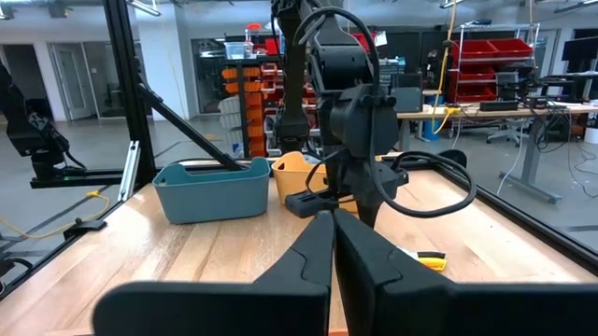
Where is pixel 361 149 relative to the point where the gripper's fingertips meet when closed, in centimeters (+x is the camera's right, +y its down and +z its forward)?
(5.4, -3.9, 21.5)

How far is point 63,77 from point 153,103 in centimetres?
567.7

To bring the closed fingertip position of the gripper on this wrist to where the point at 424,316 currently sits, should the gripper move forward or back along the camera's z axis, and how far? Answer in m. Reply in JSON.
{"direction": "back", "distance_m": 0.067}

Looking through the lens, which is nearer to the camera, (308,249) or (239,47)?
(308,249)

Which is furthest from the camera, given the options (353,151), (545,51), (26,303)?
(545,51)

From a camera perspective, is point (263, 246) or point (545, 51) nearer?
point (263, 246)

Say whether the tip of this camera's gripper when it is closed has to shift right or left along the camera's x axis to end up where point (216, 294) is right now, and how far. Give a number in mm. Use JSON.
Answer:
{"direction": "left", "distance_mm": 20}

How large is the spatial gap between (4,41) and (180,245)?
642.8 centimetres

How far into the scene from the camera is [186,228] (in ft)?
1.717

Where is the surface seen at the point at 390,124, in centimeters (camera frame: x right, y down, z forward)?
(9.6, -4.8, 32.5)

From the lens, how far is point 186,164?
2.679ft

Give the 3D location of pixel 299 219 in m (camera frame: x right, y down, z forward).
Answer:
(-0.002, 0.090, 0.539)

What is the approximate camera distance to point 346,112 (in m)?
0.317

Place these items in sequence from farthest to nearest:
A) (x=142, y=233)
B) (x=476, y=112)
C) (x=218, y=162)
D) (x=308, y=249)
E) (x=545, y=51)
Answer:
(x=545, y=51) > (x=476, y=112) > (x=218, y=162) > (x=142, y=233) > (x=308, y=249)

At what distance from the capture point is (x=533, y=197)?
254.6 cm

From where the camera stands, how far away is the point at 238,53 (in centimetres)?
273.7

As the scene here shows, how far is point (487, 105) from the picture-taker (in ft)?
7.836

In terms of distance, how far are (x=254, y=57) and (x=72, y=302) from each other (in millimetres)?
2471

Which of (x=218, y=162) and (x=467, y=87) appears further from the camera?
(x=467, y=87)

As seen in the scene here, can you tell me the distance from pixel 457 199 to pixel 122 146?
3.942 meters

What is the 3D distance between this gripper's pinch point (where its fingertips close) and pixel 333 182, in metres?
0.302

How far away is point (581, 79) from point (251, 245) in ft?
14.974

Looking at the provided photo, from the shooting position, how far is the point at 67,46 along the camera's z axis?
4845mm

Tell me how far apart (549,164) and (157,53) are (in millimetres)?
5651

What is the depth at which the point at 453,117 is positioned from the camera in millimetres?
2313

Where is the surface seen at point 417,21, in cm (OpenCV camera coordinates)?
(181.5, -229.7, 468.0)

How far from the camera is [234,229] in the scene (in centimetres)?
51.7
